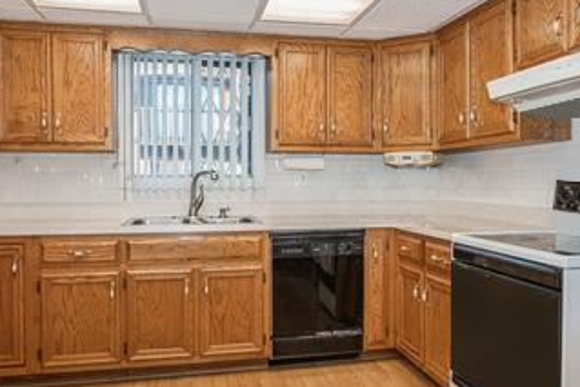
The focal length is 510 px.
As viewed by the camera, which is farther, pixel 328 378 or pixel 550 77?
pixel 328 378

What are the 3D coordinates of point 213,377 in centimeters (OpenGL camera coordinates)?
(-48, -116, -326)

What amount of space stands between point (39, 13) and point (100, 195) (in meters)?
1.27

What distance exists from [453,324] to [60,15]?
2.94 metres

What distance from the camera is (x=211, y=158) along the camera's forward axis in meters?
3.80

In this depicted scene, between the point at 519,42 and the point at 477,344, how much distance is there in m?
1.58

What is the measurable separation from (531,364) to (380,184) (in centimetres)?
222

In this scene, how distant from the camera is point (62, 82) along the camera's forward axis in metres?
3.35

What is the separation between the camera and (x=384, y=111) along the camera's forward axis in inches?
148

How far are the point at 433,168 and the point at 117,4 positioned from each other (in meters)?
2.65

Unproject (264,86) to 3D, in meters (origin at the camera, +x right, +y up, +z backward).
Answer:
(-0.19, 0.82, -3.84)

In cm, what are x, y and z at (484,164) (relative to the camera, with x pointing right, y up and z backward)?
(139, 21, -361)

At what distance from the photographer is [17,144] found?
131 inches

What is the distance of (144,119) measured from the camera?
12.1 ft

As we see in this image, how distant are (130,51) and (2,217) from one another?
1.45 meters

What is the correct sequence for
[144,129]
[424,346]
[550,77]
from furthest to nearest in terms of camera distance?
[144,129] → [424,346] → [550,77]

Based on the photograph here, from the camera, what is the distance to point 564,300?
1850 mm

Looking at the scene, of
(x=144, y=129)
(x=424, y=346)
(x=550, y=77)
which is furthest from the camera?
(x=144, y=129)

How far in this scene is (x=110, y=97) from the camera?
3.42 metres

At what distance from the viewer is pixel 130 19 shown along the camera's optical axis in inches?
129

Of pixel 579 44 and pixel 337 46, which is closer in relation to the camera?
pixel 579 44

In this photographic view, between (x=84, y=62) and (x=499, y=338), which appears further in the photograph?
(x=84, y=62)

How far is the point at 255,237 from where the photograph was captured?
3.30 metres
